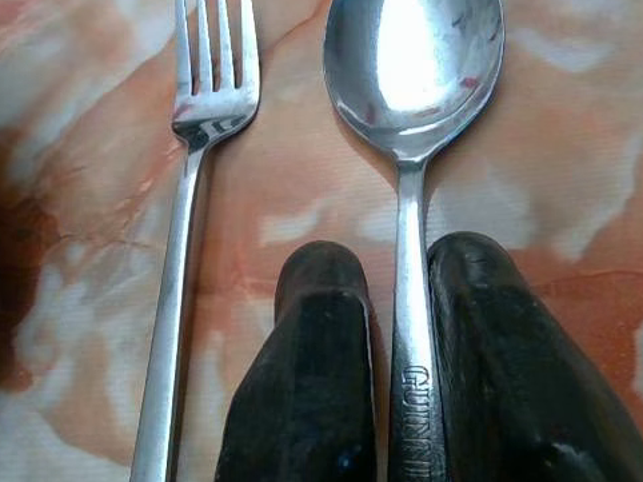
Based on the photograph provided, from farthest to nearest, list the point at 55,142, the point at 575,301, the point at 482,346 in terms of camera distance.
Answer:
the point at 55,142 → the point at 575,301 → the point at 482,346

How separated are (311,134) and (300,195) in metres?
0.02

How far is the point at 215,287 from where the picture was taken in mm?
114

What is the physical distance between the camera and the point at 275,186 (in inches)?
4.87

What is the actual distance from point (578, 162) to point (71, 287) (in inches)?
4.50

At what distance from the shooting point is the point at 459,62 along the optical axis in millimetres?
109

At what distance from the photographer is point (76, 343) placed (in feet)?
0.38

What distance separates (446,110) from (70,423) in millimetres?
99

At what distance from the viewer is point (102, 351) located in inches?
4.44

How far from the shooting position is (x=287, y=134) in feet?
0.43

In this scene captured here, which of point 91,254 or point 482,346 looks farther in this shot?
point 91,254

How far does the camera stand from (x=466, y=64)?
10.9 cm

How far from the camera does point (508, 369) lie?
0.06 metres

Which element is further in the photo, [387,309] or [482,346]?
[387,309]

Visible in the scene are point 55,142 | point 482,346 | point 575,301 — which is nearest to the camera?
point 482,346

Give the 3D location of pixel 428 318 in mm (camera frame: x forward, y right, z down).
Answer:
(93, 18, 13)

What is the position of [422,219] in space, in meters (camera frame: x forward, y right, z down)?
(0.101, 0.019, -0.004)

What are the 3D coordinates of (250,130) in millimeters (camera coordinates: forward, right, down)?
(133, -18, -27)

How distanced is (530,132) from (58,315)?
11.2 centimetres

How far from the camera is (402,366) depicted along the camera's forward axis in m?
0.09

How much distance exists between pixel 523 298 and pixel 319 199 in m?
0.06

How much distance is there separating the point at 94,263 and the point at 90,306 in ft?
0.04

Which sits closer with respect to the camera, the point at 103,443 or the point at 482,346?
the point at 482,346
